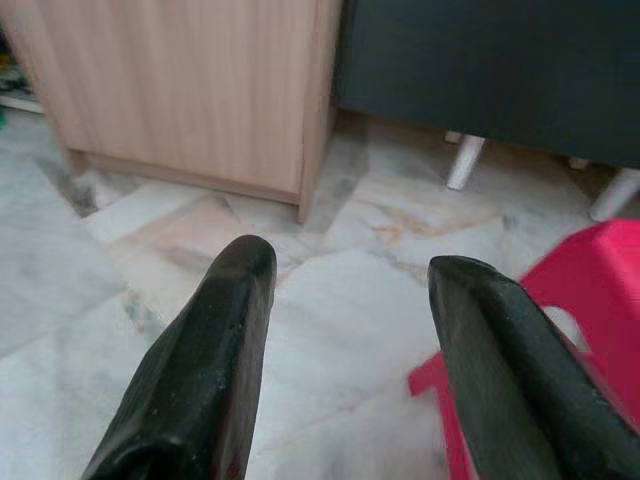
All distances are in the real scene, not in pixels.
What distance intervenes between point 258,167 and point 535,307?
823 millimetres

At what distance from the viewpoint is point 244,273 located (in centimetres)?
7.7

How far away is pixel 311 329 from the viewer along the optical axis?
772mm

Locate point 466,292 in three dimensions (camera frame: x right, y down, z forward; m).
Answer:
(0.028, 0.010, 0.079)

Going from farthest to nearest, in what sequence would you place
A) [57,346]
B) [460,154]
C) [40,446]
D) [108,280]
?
[460,154], [108,280], [57,346], [40,446]

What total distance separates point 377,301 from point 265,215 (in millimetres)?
329

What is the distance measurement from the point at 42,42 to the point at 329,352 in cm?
77.0

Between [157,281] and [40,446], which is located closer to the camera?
[40,446]

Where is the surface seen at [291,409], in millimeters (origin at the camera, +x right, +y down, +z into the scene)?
(-51, 275, 667)

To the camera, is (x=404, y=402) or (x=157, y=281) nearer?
(x=404, y=402)

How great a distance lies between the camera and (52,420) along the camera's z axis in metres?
0.62

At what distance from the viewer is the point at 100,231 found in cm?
86.6

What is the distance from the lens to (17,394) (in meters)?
0.64

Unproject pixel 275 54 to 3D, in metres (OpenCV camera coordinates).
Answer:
(-0.079, -0.313, 0.677)

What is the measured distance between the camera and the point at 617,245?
14.19 inches

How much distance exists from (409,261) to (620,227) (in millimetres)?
547

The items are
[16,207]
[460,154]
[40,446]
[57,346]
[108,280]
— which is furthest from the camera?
[460,154]

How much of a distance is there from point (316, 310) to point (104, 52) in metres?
0.61

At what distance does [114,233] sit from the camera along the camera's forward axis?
86.6 centimetres

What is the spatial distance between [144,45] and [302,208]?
1.415ft

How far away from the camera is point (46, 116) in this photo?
2.805 feet

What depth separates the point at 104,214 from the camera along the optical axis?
896mm

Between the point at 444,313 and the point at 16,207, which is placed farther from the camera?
the point at 16,207
